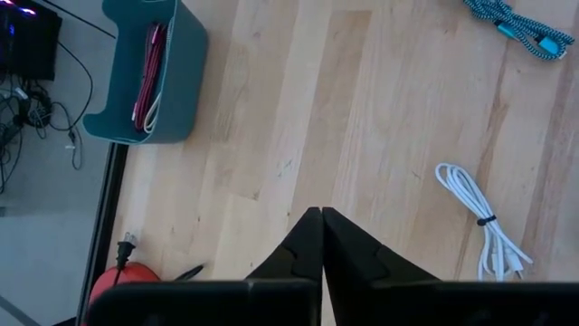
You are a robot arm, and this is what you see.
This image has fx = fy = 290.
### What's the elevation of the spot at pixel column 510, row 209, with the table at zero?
Measured up from the table, the spot at pixel column 510, row 209 is at 0.0 in.

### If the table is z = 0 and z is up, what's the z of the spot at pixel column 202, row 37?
The spot at pixel column 202, row 37 is 0.7 in above the table.

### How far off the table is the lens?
The camera is 13.3 in above the table.

